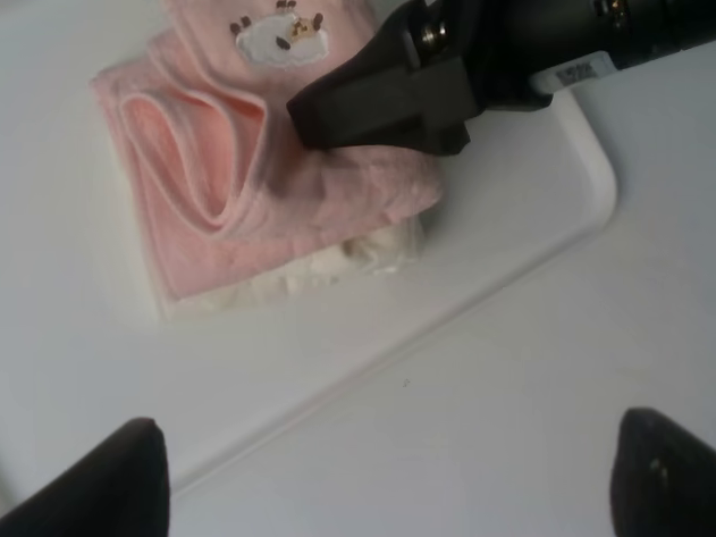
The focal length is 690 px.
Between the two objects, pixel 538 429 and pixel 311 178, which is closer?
pixel 311 178

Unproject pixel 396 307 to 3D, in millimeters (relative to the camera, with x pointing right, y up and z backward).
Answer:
(22, -22, -392)

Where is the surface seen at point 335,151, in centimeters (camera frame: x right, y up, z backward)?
(-0.9, 4.8, -28.0)

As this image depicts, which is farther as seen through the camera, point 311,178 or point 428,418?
point 428,418

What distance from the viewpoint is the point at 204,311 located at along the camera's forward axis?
36.3 cm

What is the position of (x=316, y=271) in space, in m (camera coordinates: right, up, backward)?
(-0.020, -0.002, -0.329)

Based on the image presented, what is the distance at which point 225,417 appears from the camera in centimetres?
36.3

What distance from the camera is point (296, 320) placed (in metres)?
0.377

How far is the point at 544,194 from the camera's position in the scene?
41.9 cm

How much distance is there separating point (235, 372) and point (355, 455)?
0.263 feet

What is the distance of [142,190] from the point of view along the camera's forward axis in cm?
31.1

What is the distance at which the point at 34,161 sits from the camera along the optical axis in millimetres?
351

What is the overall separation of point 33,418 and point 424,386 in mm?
203

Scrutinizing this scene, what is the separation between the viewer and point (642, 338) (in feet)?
1.402

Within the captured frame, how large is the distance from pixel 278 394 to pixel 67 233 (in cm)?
13.6

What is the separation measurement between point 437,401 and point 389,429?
3.2cm

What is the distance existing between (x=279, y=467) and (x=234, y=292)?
0.318ft

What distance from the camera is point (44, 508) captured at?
0.080 meters

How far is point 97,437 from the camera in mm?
347

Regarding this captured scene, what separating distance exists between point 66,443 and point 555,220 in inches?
11.69
